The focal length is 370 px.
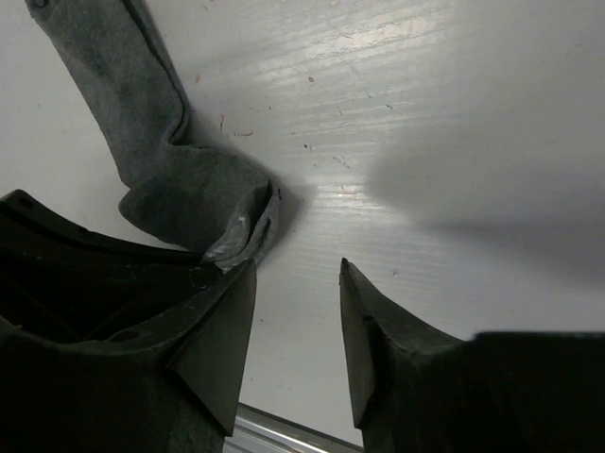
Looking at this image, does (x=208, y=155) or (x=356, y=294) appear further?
(x=208, y=155)

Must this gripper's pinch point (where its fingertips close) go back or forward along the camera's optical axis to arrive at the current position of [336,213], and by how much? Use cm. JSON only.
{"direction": "forward", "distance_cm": 4.3}

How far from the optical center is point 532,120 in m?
0.13

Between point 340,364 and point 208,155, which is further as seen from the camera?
point 340,364

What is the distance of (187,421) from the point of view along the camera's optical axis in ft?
0.25

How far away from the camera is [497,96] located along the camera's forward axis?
13.6cm

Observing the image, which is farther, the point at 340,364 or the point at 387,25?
the point at 340,364

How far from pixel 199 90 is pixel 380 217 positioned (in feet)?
0.41

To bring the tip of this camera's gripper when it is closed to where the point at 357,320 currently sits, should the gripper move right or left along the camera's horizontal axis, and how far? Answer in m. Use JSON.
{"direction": "right", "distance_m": 0.018}

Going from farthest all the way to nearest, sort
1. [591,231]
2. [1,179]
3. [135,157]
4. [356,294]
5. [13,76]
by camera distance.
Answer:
[1,179] → [13,76] → [135,157] → [591,231] → [356,294]

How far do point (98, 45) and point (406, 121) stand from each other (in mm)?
206

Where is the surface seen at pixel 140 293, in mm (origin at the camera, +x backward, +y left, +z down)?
(-209, 96, 39)

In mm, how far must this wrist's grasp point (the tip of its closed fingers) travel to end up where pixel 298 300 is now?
86

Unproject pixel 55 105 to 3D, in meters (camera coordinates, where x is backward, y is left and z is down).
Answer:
(-0.291, 0.202, -0.095)

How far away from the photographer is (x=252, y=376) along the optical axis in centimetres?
28.7

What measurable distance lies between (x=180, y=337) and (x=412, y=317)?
53 mm

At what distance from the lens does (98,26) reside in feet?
0.74

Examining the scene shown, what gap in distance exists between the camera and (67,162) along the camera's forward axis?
315 millimetres

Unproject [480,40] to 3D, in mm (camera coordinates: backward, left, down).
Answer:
(-132, -61, -67)

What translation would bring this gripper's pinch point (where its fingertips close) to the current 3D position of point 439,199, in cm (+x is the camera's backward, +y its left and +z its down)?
(-1.2, -6.1, -2.9)

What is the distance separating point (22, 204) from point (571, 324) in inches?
10.65

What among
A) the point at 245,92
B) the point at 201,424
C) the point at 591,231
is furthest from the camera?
the point at 245,92

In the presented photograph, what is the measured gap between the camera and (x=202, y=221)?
238mm

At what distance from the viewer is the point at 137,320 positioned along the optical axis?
211mm

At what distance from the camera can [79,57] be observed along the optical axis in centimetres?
24.7

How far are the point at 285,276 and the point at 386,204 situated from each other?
85 mm

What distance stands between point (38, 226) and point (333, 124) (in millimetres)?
163
